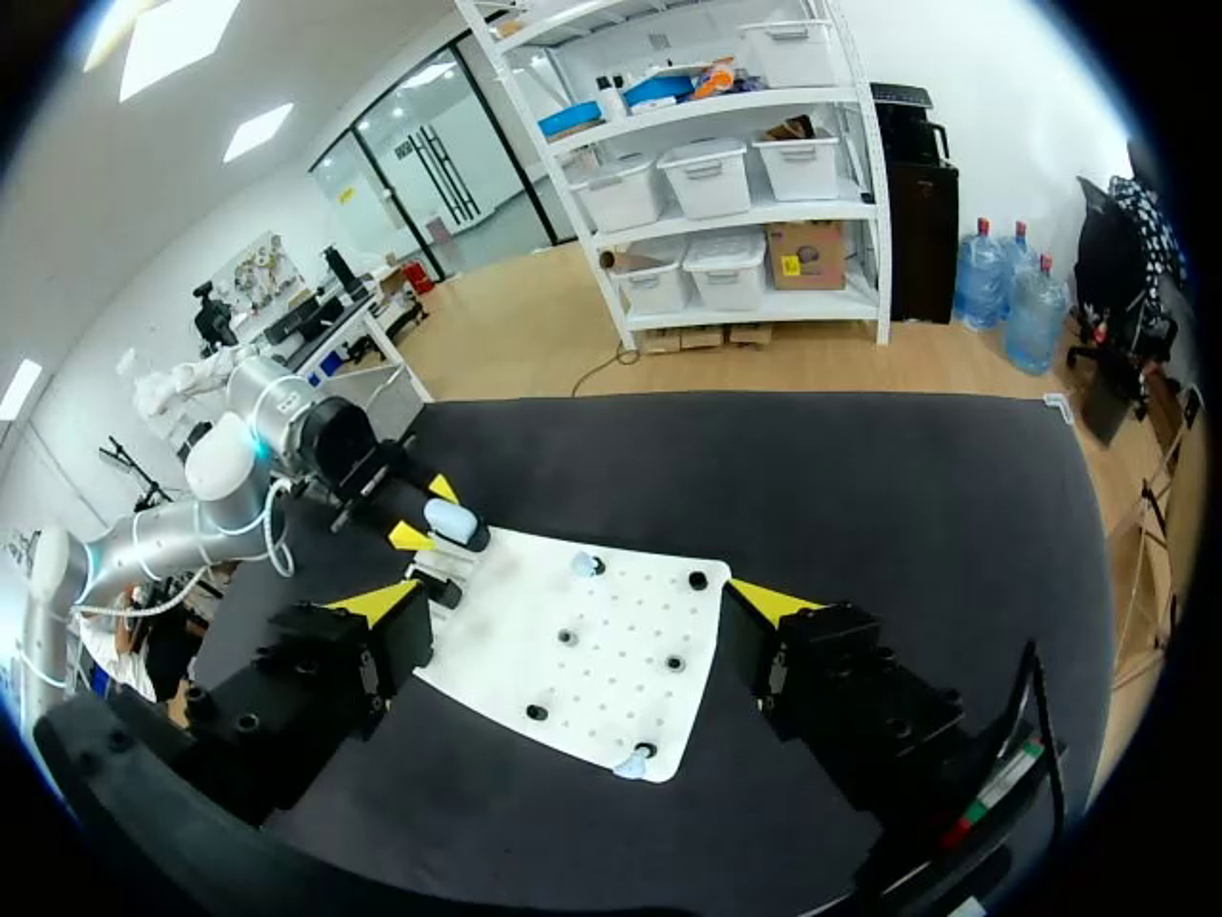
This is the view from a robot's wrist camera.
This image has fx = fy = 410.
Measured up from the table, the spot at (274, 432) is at 0.18 m.
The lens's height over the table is 0.27 m.
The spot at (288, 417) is 0.18 m above the table.
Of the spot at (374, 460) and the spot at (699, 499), the spot at (699, 499) is lower.
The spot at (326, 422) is 0.17 m above the table.
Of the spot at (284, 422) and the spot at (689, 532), the spot at (284, 422) is higher.
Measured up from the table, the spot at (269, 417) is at 0.19 m.
